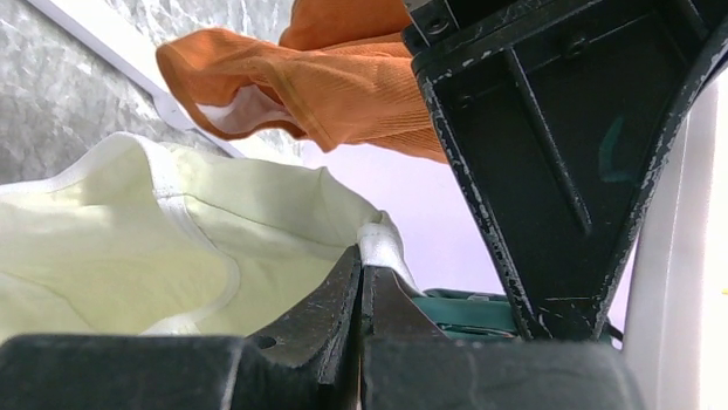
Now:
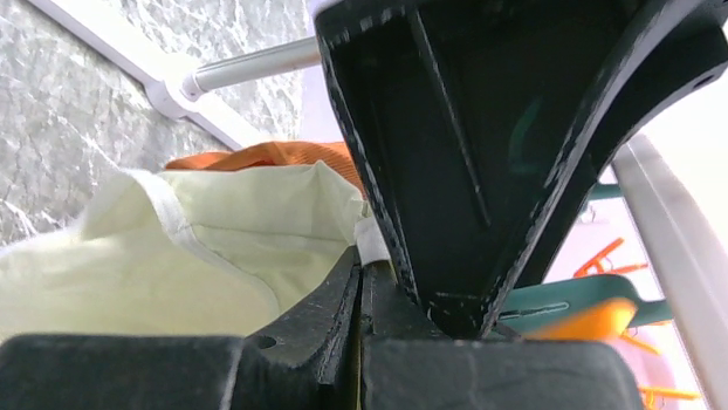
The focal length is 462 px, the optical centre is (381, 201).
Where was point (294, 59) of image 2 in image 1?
hidden
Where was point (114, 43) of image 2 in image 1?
[122, 52]
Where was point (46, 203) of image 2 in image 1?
hidden
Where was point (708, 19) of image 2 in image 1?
out of view
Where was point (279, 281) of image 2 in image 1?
hidden
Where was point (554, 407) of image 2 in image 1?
on the gripper
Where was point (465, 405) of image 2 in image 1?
on the gripper
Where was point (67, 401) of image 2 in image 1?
on the gripper
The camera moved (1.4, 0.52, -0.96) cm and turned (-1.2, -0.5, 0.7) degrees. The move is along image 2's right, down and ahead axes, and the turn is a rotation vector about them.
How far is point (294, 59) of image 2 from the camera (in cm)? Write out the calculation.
Same point in image 1: hidden, so can't triangulate
Estimated depth ~ 39.8 cm
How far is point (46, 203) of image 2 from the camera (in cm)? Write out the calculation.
Same point in image 1: hidden, so can't triangulate
Estimated depth ~ 33.0 cm
